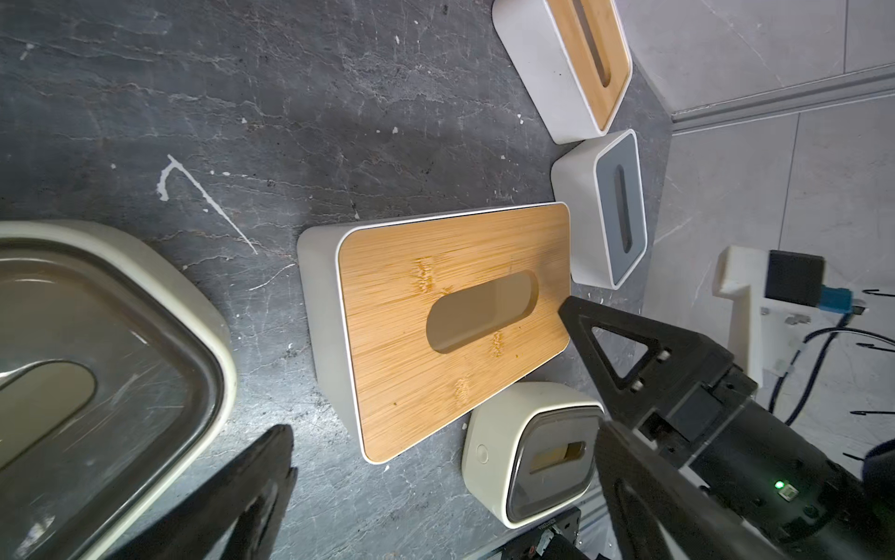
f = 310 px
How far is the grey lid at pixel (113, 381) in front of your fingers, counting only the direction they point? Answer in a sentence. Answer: Depth-wise, along the approach, the grey lid at pixel (113, 381) lies in front of the fingers by 0.034 m.
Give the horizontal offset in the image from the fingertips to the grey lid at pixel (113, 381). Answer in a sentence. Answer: Laterally, the grey lid at pixel (113, 381) lies away from the gripper tips by 0.138 m to the left.
